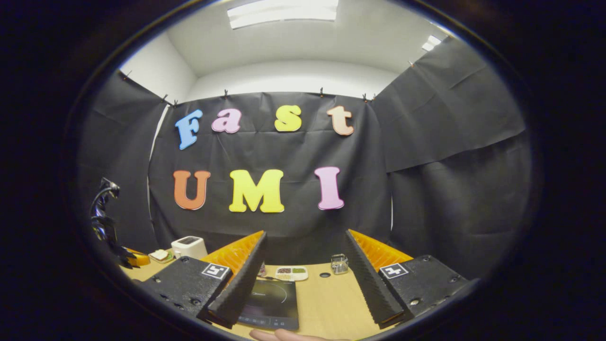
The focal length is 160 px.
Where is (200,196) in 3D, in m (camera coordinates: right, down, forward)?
(-0.704, 0.176, 0.844)

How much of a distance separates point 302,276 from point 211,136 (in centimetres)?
119.6

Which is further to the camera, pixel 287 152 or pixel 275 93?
pixel 275 93

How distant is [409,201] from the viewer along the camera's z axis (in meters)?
0.74

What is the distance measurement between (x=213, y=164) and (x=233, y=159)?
0.503 ft

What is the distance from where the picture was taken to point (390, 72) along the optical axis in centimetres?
195.8

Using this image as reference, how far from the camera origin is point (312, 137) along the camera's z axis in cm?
104.3

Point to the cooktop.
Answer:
[271, 297]

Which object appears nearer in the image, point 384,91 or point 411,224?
point 411,224

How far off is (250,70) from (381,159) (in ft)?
8.37

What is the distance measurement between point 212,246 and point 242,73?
8.990 ft

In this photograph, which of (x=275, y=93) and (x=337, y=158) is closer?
(x=337, y=158)

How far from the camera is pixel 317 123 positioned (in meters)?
1.08

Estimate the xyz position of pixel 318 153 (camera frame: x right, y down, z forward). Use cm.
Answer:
(10.1, -15.7, 100.8)

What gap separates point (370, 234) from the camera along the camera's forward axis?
0.87 metres

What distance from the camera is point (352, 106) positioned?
1130 millimetres

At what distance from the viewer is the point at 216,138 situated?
0.98 meters

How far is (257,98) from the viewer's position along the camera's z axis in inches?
43.32
